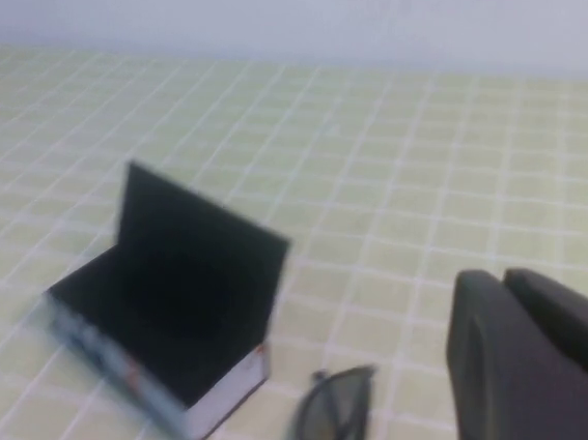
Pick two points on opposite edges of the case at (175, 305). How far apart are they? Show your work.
True size: about 14.9 cm
Edge pixels: (120, 392), (234, 214)
Size in the image = sqrt((234 - 120)^2 + (392 - 214)^2) = 211 px
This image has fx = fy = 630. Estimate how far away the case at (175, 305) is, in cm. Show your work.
Distance = focal length * true size / size in the image = 630 * 14.9 / 211 = 44.5 cm
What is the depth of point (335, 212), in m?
0.59
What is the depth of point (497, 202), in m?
0.57
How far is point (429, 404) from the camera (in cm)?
41.1
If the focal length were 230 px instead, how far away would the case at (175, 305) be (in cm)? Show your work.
Distance = focal length * true size / size in the image = 230 * 14.9 / 211 = 16.2 cm
